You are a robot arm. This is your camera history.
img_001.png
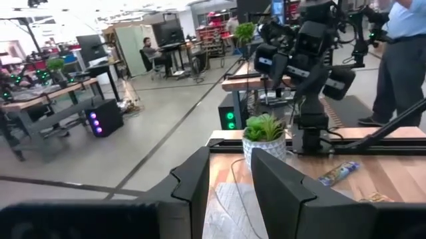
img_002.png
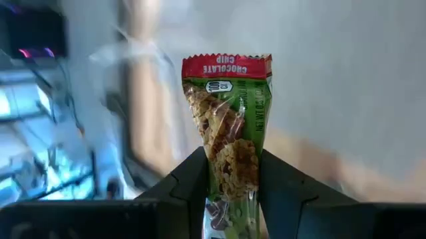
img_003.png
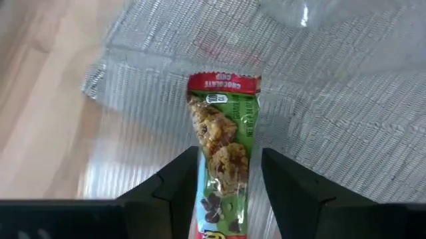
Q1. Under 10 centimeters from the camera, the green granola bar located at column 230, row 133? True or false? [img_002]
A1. True

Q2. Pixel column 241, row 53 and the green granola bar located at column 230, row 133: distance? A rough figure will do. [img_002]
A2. 21 centimeters

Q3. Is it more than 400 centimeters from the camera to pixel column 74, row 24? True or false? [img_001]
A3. True

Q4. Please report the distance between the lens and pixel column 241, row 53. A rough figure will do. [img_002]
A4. 27 centimeters

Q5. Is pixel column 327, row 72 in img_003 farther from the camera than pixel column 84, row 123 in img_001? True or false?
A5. False

